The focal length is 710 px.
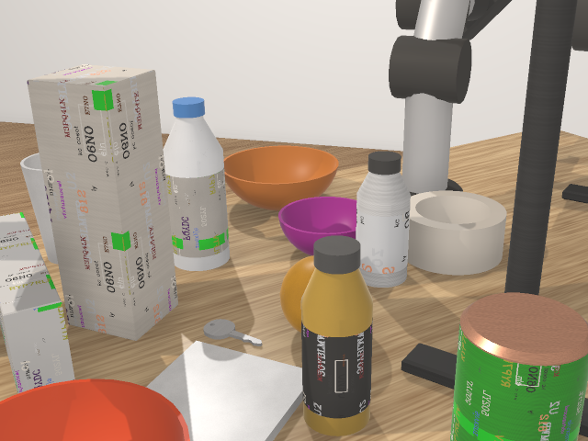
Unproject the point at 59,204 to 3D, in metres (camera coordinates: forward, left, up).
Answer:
(0.569, 0.188, 0.013)

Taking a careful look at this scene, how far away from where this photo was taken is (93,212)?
21.95 inches

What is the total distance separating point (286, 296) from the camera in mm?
570

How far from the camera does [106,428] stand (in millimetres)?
455

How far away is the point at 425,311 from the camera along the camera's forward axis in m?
0.626

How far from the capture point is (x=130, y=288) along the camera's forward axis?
57.3cm

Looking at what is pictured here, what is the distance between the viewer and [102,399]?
0.456m

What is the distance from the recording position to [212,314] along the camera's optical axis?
24.81 inches

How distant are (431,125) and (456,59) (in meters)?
0.077

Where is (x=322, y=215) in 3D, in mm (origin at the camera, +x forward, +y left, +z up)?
(779, -31, 6)

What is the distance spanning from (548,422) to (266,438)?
180 mm

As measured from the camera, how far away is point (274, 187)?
797 mm

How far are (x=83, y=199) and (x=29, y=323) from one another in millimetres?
123

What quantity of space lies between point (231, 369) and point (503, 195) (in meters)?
0.484

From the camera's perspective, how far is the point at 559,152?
3.383 feet

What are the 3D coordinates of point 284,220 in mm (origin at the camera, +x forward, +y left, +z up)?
(746, 10, 0)

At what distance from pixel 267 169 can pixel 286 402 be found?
18.31 inches
